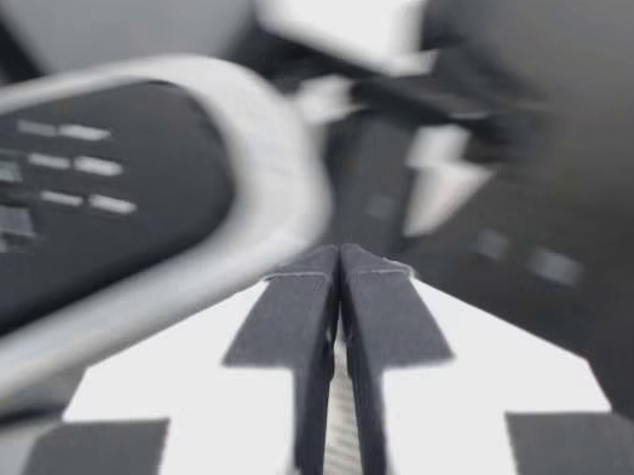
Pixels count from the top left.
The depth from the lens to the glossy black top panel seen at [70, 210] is 236 millimeters.
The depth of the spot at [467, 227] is 535 millimeters.
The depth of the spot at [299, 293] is 93 millimeters.
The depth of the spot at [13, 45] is 438 millimeters.
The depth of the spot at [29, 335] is 220 millimeters.
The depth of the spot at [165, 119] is 252 millimeters.
